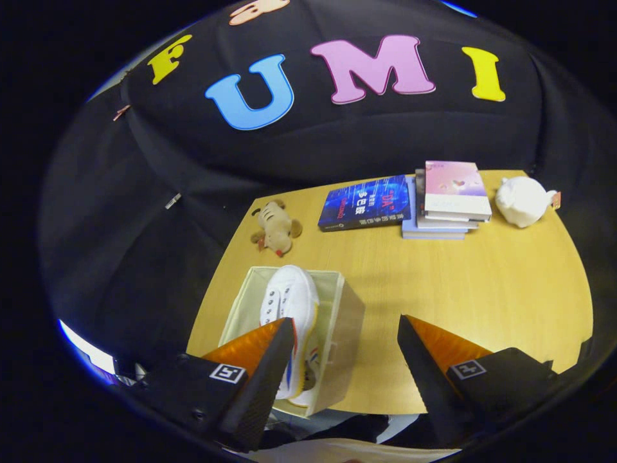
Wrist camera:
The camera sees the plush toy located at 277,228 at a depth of 0.664 metres.
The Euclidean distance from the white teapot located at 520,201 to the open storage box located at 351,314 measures 0.499 metres.
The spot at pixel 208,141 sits 0.805 metres from the camera.
